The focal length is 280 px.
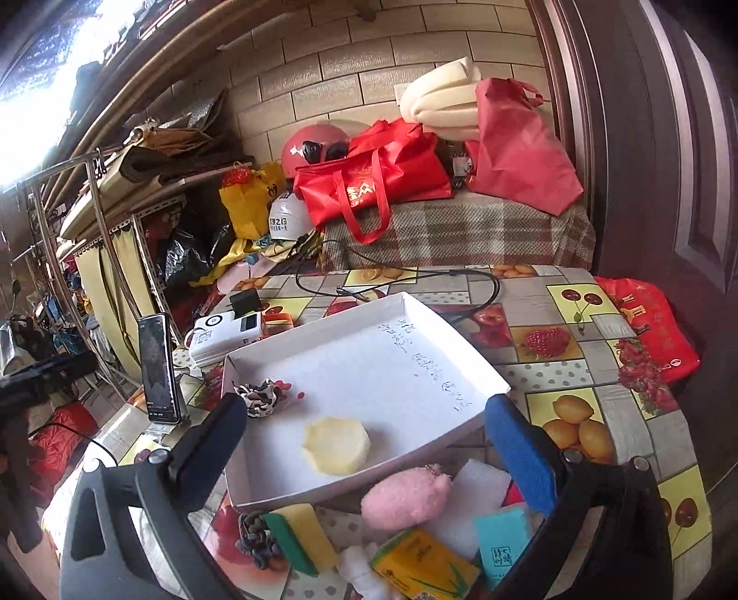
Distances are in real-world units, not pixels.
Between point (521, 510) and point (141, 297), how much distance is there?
1345 mm

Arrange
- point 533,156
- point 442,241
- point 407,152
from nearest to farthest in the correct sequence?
1. point 533,156
2. point 407,152
3. point 442,241

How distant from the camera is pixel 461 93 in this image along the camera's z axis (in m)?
0.527

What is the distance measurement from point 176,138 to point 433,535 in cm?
119.3

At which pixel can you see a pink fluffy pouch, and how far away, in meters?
(406,499), 0.183 meters

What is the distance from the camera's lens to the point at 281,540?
154 millimetres

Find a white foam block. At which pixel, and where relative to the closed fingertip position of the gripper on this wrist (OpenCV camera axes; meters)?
(480, 494), offset (0.099, 0.121, 0.066)

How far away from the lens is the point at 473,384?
1.053ft

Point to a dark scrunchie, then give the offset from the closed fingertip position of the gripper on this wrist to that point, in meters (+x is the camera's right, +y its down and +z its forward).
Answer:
[256,540], offset (-0.097, 0.164, 0.047)

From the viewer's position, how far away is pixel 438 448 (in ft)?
0.818

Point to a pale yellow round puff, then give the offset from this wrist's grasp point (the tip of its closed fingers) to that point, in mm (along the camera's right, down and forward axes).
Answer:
(337, 446), offset (-29, 96, 131)

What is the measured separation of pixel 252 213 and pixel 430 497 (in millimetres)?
957

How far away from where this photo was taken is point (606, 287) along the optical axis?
0.528 meters

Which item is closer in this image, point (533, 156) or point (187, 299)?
point (533, 156)

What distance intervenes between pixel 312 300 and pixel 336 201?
276 millimetres

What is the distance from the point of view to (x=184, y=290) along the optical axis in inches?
42.16

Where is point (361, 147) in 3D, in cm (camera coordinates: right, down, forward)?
(-1.1, -42.7, 65.0)

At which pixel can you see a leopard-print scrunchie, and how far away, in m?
[258,397], 0.333 m

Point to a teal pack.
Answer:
[503, 545]

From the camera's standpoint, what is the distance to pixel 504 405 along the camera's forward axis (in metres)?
0.095

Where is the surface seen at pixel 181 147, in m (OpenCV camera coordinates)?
(-0.663, -0.596, 0.736)

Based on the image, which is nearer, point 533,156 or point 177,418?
point 177,418

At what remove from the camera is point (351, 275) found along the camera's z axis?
25.50 inches
